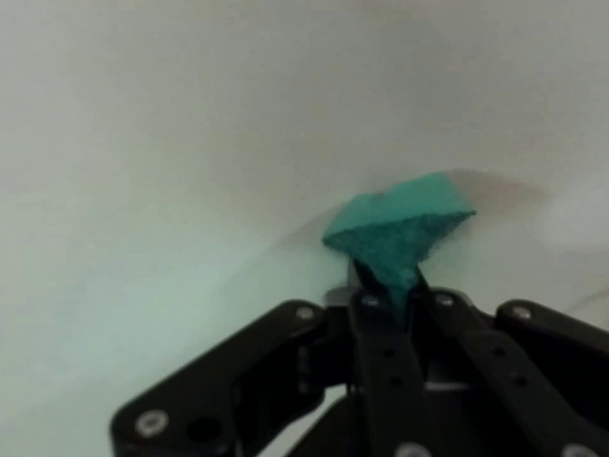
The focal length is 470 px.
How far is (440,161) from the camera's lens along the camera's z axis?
0.166 metres

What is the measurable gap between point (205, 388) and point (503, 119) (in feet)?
0.438

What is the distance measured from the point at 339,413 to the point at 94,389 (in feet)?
0.435

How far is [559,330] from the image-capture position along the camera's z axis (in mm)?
113

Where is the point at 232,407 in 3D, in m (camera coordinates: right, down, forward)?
(-0.014, 0.035, 0.091)

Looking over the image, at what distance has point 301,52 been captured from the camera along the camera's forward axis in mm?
148

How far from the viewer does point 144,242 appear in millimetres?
165

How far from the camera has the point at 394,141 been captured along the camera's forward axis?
0.162m

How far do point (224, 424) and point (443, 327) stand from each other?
5.9 cm

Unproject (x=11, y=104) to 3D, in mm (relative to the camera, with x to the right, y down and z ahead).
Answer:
(-92, -39, 144)

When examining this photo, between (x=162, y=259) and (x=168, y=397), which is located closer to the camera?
(x=168, y=397)

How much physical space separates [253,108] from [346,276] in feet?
0.232

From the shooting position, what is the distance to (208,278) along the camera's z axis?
172 millimetres

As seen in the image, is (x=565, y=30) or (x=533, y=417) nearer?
(x=533, y=417)

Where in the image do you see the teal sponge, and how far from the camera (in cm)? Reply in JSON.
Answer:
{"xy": [401, 219], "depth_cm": 14.2}

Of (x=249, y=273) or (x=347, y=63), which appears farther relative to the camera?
(x=249, y=273)

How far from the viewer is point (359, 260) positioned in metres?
0.154

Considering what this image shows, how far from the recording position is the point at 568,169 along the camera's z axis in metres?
0.173
